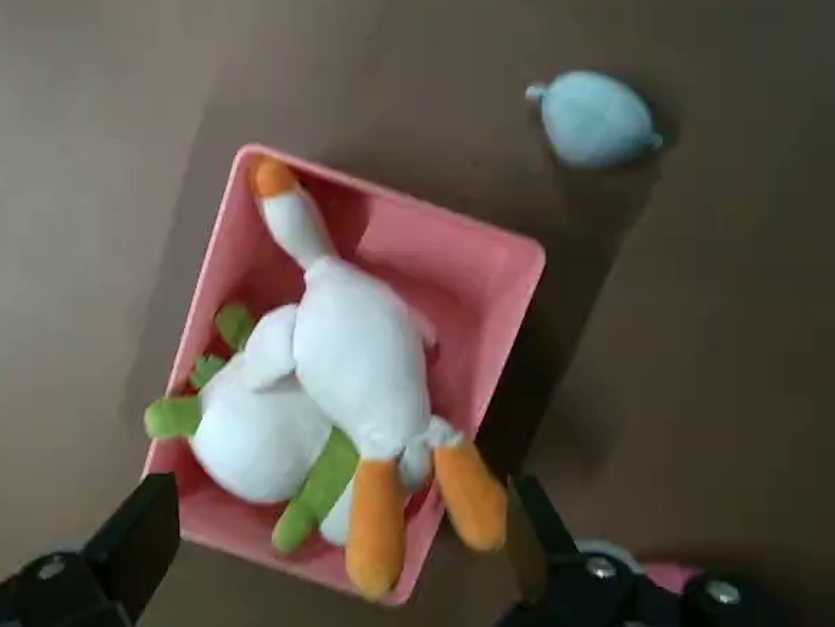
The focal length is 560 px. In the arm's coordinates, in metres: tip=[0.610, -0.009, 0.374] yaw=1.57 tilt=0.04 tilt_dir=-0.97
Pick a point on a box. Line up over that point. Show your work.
Box: at (469, 273)
Going straight down, the gripper lands at: (378, 307)
Gap right in the image ≈ 0.080 m
Gap up in the image ≈ 0.014 m
Image right, in the arm's axes = (cos(yaw), sin(yaw)) = (cos(1.57), sin(1.57)) = (0.001, 1.000)
Image up, in the arm's axes = (-sin(yaw), cos(yaw)) = (-1.000, 0.001)
Move = gap right × image right + gap up × image up = 0.080 × (0.001, 1.000) + 0.014 × (-1.000, 0.001) = (-0.014, 0.080) m
Goal = tip + move = (0.610, -0.009) + (-0.014, 0.080) = (0.596, 0.071) m
Distance to move = √((-0.014)² + 0.080²) = 0.081 m
Lined up before the move (within 0.02 m)? 0.081 ≥ 0.02, so no
